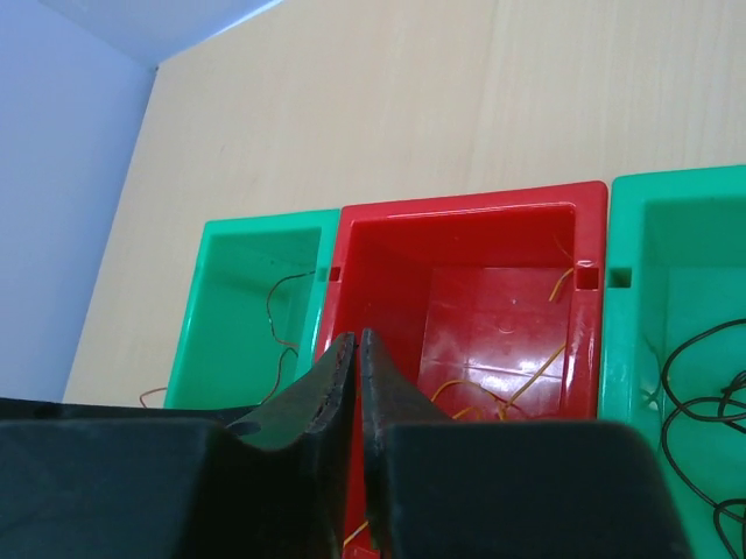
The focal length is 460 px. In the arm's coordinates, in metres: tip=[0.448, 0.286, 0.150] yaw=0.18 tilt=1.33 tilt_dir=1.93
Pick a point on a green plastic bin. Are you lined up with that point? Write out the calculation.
Green plastic bin: at (677, 224)
Spot straight below the gripper: (501, 389)
Offset right in the picture ≈ 0.092 m
Offset up in the picture ≈ 0.039 m
Picture right, in the arm's axes = (cos(yaw), sin(yaw)) = (cos(0.18), sin(0.18)) = (0.984, 0.179)
Picture up, in the arm's axes = (-sin(yaw), cos(yaw)) = (-0.179, 0.984)
Move = offset right * picture right + offset up * picture up = 0.092 * (0.984, 0.179) + 0.039 * (-0.179, 0.984) = (0.084, 0.055) m
Target = tip + move = (0.448, 0.286) + (0.084, 0.055) = (0.532, 0.341) m
Distance to move = sqrt(0.084^2 + 0.055^2) = 0.100 m
Lined up (within 0.02 m)? 0.100 >= 0.02, so no
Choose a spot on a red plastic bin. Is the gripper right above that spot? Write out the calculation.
Red plastic bin: at (455, 276)
Spot straight below the gripper: (501, 389)
Offset right in the picture ≈ -0.018 m
Offset up in the picture ≈ 0.065 m
Picture right, in the arm's axes = (cos(yaw), sin(yaw)) = (cos(0.18), sin(0.18)) = (0.984, 0.179)
Picture up, in the arm's axes = (-sin(yaw), cos(yaw)) = (-0.179, 0.984)
Move = offset right * picture right + offset up * picture up = -0.018 * (0.984, 0.179) + 0.065 * (-0.179, 0.984) = (-0.029, 0.061) m
Target = tip + move = (0.448, 0.286) + (-0.029, 0.061) = (0.419, 0.347) m
Distance to move = sqrt((-0.029)^2 + 0.061^2) = 0.068 m
Lined up (within 0.02 m)? 0.068 >= 0.02, so no
